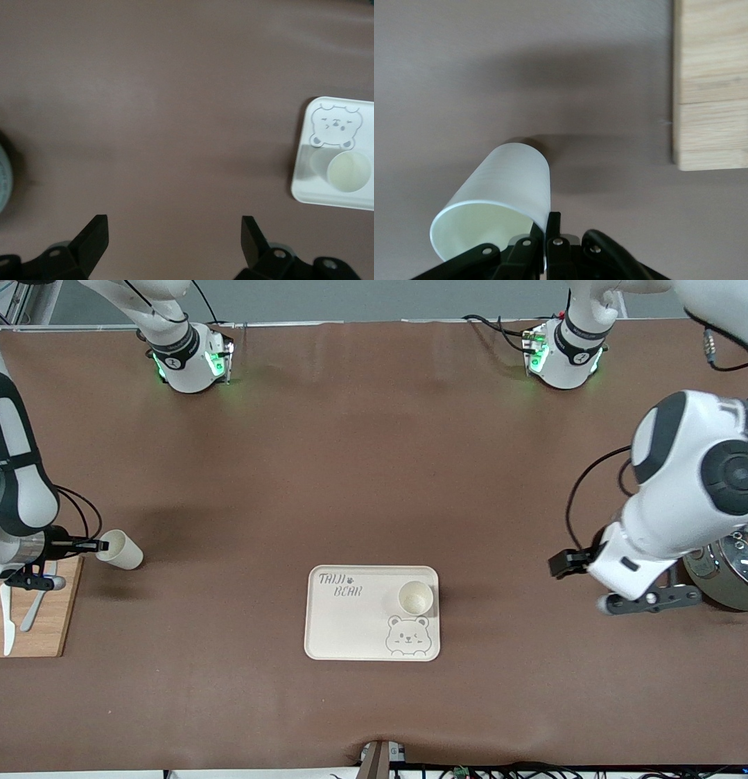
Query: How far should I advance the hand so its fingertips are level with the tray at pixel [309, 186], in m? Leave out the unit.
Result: 0.304
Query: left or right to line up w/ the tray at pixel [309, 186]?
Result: right
